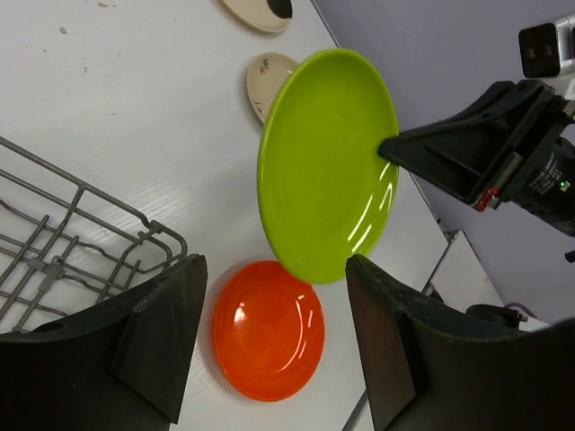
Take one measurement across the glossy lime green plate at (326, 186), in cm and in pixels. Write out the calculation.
Physical size ~ 14.3 cm
Edge pixels: (327, 51), (327, 282)
Size in pixels = 282 - 51 = 231 px
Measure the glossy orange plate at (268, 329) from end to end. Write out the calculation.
Physical size ~ 14.9 cm
Edge pixels: (268, 261), (268, 400)
Size in pixels = 400 - 261 = 139 px
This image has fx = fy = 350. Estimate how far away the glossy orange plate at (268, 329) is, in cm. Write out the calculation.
Depth = focal length * physical size / size in pixels = 350 * 14.9 / 139 = 37.5 cm
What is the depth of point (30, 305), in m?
0.273
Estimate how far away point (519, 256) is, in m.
0.708
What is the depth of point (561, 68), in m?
0.257
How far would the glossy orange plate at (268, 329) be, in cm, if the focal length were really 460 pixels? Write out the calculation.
Depth = focal length * physical size / size in pixels = 460 * 14.9 / 139 = 49.3 cm
